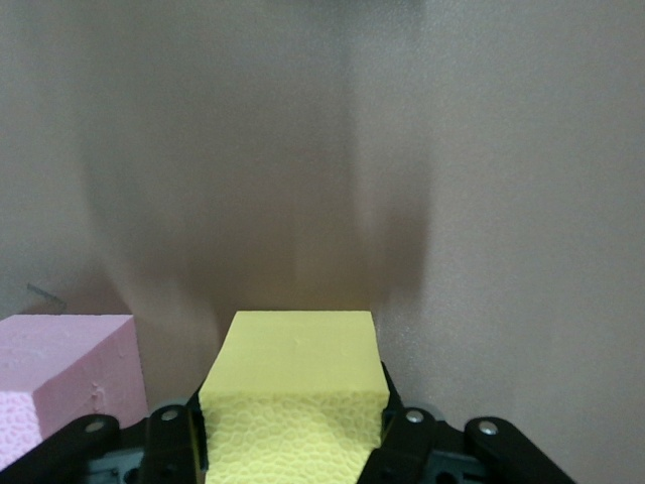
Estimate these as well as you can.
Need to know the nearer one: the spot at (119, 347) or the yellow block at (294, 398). the yellow block at (294, 398)
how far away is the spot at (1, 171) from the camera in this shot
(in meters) roughly 0.169 meters
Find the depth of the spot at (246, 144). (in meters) roughly 0.160 meters
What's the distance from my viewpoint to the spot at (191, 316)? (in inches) roughly 7.1 inches
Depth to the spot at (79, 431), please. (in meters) roughly 0.104 meters
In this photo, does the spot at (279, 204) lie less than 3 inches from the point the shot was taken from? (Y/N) N
